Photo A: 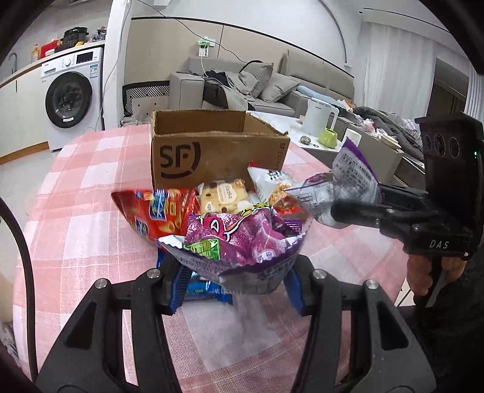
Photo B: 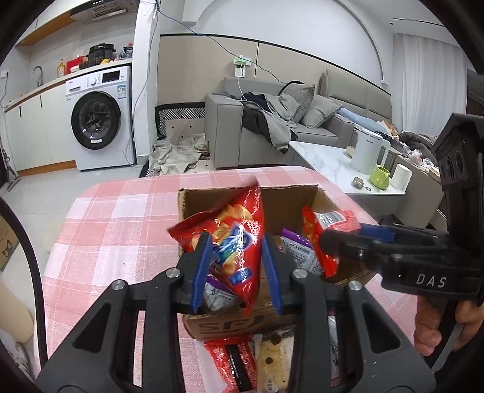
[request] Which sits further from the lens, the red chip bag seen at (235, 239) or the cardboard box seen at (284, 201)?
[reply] cardboard box
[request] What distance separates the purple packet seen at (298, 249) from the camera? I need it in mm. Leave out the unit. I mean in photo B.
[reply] 242
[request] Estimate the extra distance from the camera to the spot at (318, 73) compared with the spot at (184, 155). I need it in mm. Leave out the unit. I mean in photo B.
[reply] 404
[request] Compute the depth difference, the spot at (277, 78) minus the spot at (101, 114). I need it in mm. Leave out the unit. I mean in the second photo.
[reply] 855
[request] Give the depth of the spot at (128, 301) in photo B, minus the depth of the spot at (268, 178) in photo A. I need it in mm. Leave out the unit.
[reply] -220
